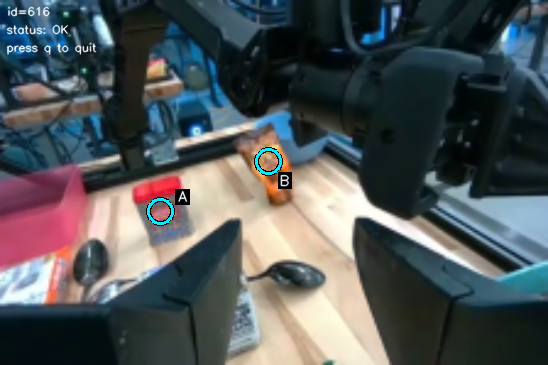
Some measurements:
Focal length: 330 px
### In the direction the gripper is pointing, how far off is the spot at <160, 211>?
Close to 31.4 cm.

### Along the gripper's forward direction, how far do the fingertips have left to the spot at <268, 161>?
It's 39.4 cm.

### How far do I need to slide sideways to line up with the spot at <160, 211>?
Roughly 16.6 cm left.

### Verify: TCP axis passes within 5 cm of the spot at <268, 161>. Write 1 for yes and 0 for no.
0

